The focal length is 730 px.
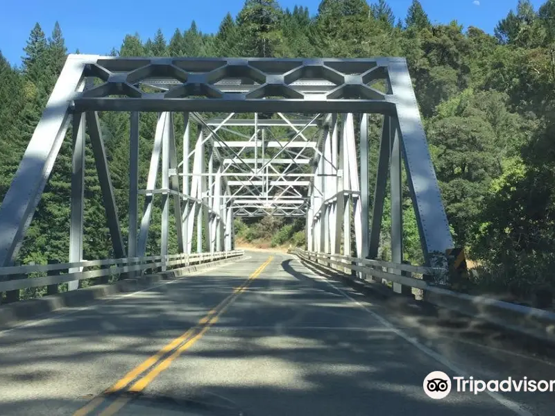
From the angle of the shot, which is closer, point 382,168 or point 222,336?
point 222,336

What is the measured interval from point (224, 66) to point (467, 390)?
13210mm

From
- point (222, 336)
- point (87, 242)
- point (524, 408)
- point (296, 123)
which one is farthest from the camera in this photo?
point (87, 242)

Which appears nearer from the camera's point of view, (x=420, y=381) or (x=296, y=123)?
(x=420, y=381)

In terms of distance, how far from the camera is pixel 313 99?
17.5 meters

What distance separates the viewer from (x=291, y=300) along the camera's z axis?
643 inches

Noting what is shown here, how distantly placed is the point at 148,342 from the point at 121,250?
36.0ft

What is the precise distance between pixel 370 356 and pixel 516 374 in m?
1.79

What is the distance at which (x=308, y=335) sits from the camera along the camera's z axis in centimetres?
1018

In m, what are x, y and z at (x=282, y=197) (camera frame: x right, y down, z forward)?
(0.46, -0.96, 64.83)

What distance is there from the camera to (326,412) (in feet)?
18.6

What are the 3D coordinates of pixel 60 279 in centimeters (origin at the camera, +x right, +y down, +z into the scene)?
(-410, 134, 1365)

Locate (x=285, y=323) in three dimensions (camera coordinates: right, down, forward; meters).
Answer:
(0.13, 1.86, 11.69)

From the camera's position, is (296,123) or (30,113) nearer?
(296,123)

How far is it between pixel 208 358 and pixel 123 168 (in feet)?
212

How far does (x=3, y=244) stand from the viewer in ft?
42.8

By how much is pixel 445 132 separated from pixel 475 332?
47222 millimetres

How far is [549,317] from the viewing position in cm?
710

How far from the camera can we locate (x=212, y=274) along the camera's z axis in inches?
1232

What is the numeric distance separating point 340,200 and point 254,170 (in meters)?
13.0

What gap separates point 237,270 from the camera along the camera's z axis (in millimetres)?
37224

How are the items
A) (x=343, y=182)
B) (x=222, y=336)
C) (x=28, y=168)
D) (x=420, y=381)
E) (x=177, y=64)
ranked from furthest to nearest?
(x=343, y=182) → (x=177, y=64) → (x=28, y=168) → (x=222, y=336) → (x=420, y=381)

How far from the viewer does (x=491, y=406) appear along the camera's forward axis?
5.86 meters
